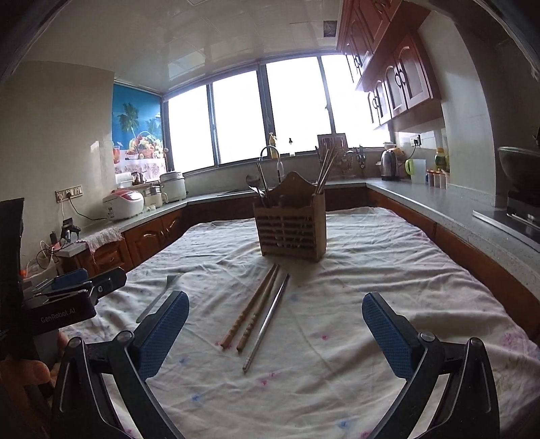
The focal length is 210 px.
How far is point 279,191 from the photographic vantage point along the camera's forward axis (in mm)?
489

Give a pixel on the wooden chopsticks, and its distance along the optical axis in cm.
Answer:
[258,313], 28.2 cm

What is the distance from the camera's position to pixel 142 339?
2.42 inches

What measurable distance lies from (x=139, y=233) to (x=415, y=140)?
2186 mm

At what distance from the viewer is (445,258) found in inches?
12.26

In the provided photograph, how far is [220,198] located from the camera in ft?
5.151

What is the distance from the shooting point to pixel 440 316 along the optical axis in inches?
6.98

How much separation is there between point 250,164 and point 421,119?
5.301ft

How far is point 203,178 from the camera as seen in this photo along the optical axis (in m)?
2.181

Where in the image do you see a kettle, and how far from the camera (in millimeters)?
[388,165], 1300 millimeters

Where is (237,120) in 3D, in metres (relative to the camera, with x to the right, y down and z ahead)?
(-0.421, -1.263, 2.088)

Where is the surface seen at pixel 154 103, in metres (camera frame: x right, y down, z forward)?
(-1.505, -1.610, 1.929)

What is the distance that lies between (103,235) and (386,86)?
2.025 metres

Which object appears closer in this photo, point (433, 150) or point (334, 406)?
point (334, 406)

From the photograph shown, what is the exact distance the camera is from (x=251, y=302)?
309mm

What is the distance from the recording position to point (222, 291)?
35.5cm

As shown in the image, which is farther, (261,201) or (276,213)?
(261,201)

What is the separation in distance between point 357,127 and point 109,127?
8.019 feet

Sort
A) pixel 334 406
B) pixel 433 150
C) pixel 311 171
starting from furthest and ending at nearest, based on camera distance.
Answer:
pixel 311 171 > pixel 433 150 > pixel 334 406
